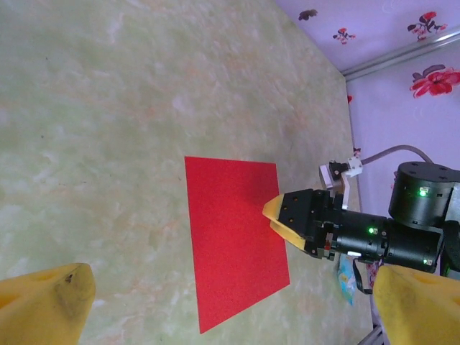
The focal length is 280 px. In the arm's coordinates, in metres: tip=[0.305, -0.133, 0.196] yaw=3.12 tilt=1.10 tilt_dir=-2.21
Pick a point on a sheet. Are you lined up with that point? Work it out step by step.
Sheet: at (227, 251)
Where the gripper would land if it went straight down: (51, 257)
Error right in the picture ≈ 0.198 m
Error up in the picture ≈ 0.012 m
Picture right, in the arm's axes = (cos(yaw), sin(yaw)) = (cos(3.12), sin(3.12)) = (-1.000, 0.022)
Picture up, in the arm's axes = (-sin(yaw), cos(yaw)) = (-0.022, -1.000)
Move = error right × picture right + error up × picture up = 0.198 × (-1.000, 0.022) + 0.012 × (-0.022, -1.000) = (-0.198, -0.008) m
New position = tip + move = (0.305, -0.133) + (-0.198, -0.008) = (0.107, -0.141) m
Distance to move = √((-0.198)² + (-0.008)²) = 0.198 m
Lined up (within 0.02 m)? 0.198 ≥ 0.02, so no
